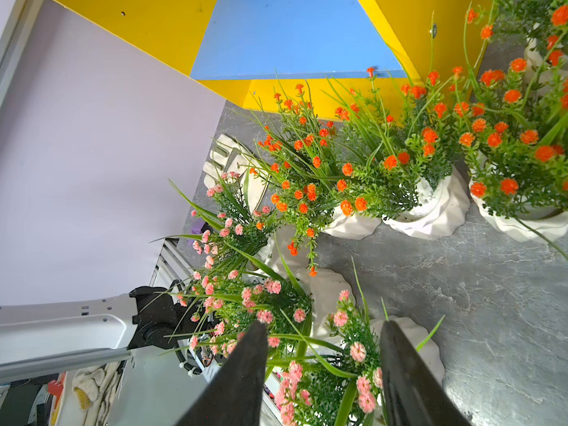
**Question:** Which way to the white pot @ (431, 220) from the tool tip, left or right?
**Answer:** Right

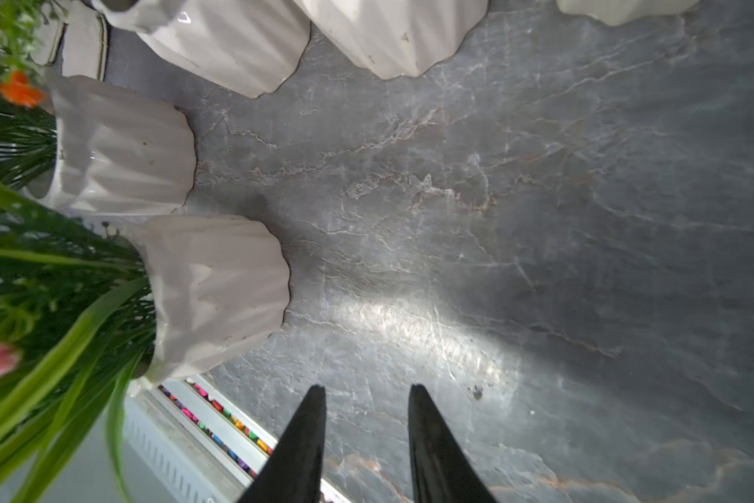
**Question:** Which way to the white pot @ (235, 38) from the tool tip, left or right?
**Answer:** Left

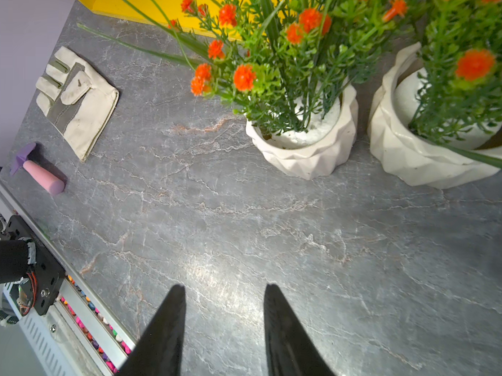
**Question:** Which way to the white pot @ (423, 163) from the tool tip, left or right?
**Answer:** Right

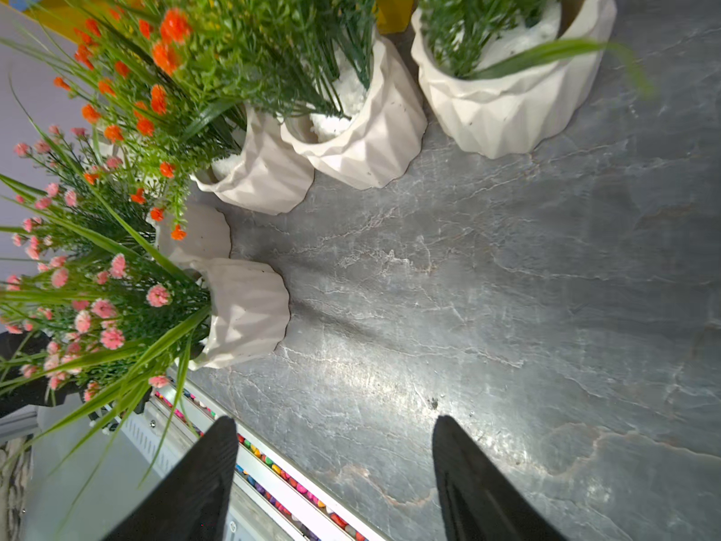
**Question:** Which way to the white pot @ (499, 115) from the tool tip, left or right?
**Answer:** Right

